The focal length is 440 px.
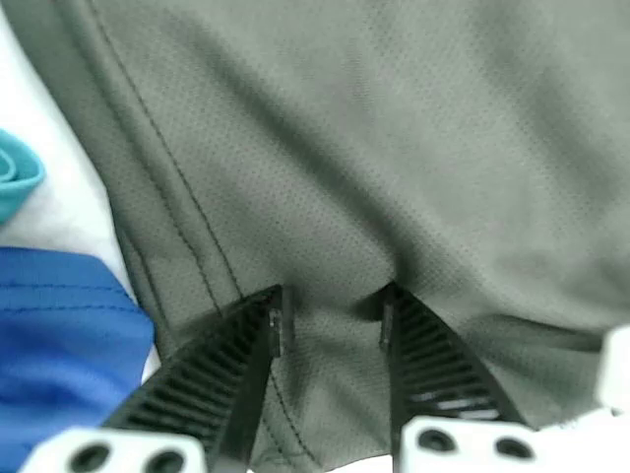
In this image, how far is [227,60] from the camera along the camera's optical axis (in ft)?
0.34

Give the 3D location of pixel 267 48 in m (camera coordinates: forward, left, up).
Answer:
(0.103, 0.011, 0.043)

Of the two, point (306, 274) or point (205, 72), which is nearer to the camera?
point (205, 72)

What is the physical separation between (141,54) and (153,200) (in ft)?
0.12

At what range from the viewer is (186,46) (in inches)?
4.00

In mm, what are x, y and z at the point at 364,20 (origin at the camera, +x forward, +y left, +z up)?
(106, -12, 51)

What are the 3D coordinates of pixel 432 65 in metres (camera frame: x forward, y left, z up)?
(0.111, -0.029, 0.043)

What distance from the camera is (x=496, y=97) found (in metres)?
0.11

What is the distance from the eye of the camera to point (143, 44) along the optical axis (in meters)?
0.10

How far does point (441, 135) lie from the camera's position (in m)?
0.12

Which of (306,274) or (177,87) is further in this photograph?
(306,274)

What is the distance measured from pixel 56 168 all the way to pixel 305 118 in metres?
0.06

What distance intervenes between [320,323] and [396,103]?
0.07 m

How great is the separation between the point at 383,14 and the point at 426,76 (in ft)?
0.06

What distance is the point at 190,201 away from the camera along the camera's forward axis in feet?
0.38

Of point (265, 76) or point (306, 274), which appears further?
point (306, 274)

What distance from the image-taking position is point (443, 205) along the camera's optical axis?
12.0 cm

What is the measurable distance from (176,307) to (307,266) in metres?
0.04

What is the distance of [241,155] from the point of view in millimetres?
111

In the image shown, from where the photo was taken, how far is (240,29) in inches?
4.00

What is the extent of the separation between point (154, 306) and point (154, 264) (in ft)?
0.04
